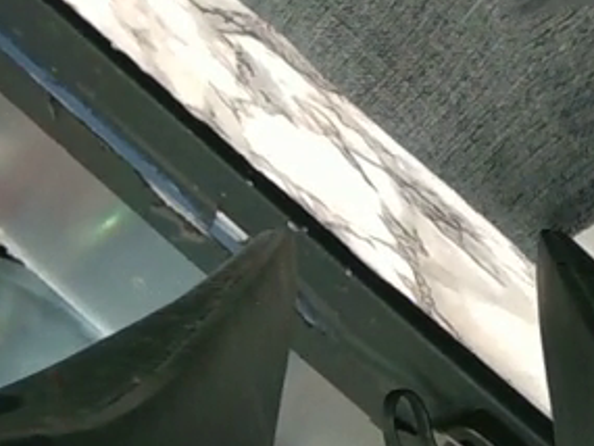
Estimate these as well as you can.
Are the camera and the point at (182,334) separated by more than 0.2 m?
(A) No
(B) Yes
A
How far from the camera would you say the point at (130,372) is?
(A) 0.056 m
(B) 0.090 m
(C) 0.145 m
B
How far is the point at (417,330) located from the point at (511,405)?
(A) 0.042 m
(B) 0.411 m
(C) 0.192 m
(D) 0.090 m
A
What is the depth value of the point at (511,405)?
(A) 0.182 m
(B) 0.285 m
B
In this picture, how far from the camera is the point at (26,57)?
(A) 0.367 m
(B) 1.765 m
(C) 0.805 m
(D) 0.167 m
A
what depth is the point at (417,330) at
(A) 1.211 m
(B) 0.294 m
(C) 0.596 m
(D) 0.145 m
B
